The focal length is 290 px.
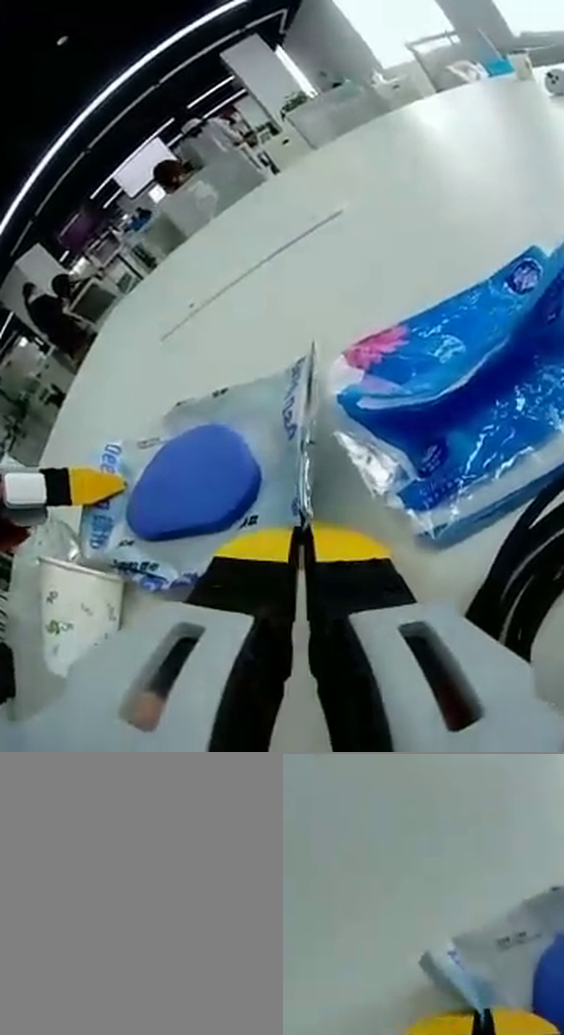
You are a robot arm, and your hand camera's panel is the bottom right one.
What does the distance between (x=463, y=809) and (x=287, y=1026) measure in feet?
0.60

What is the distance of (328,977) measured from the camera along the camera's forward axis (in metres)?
0.14

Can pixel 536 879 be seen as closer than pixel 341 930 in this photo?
No

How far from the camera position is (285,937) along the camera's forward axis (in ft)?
0.49

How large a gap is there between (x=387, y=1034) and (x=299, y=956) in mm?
63

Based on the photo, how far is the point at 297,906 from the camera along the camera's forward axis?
159mm

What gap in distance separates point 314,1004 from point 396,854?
103 mm

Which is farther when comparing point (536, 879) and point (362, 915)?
point (536, 879)

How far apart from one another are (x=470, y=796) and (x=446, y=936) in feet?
0.38

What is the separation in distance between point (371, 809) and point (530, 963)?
0.15m

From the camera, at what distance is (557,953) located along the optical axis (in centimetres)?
14.1

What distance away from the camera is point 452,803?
20.7 centimetres

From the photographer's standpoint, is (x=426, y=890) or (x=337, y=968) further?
(x=426, y=890)

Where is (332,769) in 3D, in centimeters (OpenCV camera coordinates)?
(-8.0, -10.3, 21.5)

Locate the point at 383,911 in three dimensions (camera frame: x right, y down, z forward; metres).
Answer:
(-0.023, 0.010, 0.163)

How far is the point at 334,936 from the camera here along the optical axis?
0.504ft

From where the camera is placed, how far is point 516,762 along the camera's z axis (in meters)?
0.24

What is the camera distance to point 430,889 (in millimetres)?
171

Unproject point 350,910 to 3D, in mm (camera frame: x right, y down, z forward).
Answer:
(-42, 9, 161)

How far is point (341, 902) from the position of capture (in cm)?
16.3

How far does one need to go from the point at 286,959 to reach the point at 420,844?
0.11m

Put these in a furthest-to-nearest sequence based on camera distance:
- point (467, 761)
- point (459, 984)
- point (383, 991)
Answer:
point (467, 761) > point (383, 991) > point (459, 984)

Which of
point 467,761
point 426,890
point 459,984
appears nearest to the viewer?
point 459,984
